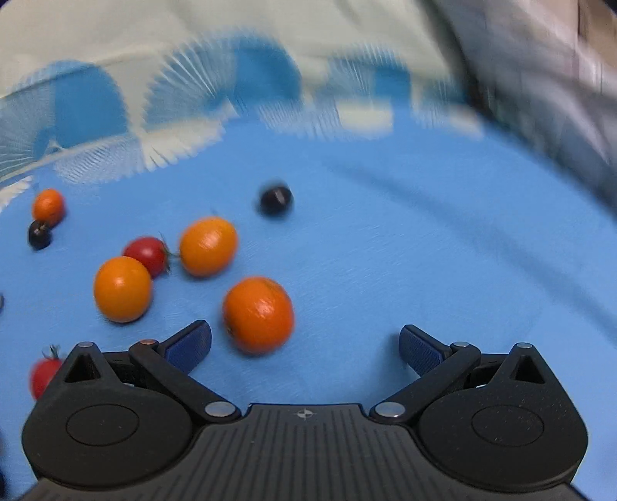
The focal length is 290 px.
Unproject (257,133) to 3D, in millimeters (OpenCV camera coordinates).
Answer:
(-65, -168, 360)

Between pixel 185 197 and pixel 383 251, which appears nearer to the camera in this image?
pixel 383 251

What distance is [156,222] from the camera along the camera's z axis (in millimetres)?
211

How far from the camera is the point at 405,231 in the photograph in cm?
21.2

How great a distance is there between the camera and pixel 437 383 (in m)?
0.065

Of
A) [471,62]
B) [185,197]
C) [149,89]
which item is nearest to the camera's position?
[185,197]

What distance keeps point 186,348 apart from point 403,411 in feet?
0.266

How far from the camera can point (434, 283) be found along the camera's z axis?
0.173 metres

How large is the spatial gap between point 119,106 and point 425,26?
2.202 ft

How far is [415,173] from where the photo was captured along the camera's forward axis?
0.967 feet

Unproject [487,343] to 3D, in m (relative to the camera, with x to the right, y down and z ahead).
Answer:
(0.104, 0.049, 0.137)

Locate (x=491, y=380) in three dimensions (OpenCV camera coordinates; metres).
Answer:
(0.050, 0.033, 0.061)

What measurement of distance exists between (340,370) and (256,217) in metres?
0.136

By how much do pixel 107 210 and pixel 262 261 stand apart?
168 millimetres

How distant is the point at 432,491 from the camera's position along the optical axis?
0.105ft

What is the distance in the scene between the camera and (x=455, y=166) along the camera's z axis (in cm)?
32.4

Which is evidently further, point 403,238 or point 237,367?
point 403,238

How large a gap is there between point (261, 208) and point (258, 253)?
0.178ft

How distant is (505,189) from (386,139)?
0.595 ft

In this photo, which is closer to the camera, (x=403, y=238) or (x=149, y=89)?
(x=403, y=238)

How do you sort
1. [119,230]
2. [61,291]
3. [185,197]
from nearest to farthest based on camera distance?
1. [61,291]
2. [119,230]
3. [185,197]

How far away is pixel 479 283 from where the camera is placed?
0.568 ft

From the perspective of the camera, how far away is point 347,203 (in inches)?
9.40
